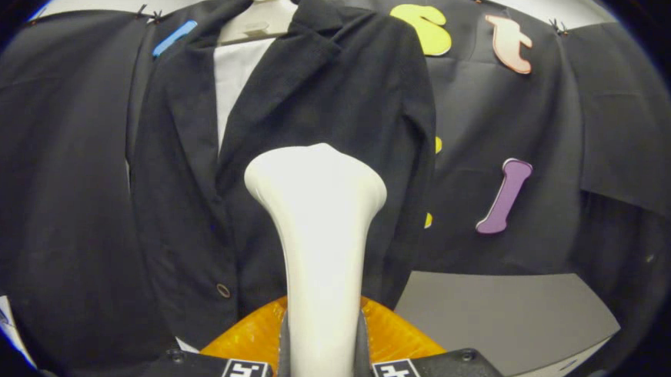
Input: Out of the white garment steamer near (316, 225) and the black jacket near (295, 102), which is closer in? Return JSON.
Output: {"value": "white garment steamer"}
Input: Depth reading at point (212, 51) in cm? Return JSON.
Output: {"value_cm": 23.7}
Input: Report the point-to-point distance between point (495, 52) and point (216, 68). Answer in cm. Return JSON.
Output: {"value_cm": 78.3}
Input: depth of point (495, 52)
Answer in cm. Return JSON.
Output: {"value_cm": 53.0}
Input: Calculate the distance from the black jacket near (295, 102) to point (280, 329). Answer in cm. Return JSON.
Output: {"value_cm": 22.4}
Input: what depth is point (216, 68) at
Answer in cm. Return JSON.
Output: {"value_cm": 24.4}
